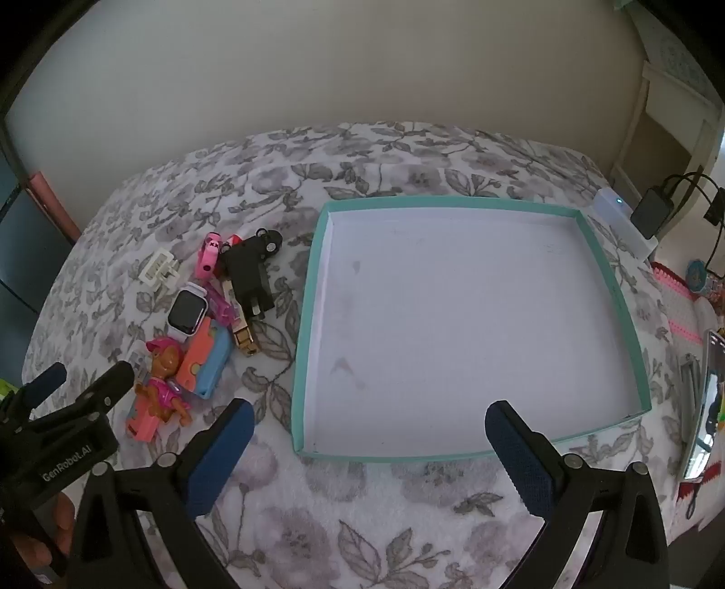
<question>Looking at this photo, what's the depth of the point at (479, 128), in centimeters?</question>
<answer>41.0cm</answer>
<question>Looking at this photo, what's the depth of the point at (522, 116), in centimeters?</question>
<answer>36.1cm</answer>
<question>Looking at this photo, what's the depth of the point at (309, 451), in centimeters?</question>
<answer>18.8cm</answer>
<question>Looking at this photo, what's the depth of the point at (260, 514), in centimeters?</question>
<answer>16.5cm</answer>
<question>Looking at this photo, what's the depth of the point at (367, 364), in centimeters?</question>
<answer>21.4cm</answer>
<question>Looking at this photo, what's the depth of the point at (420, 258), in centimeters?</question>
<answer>25.4cm</answer>
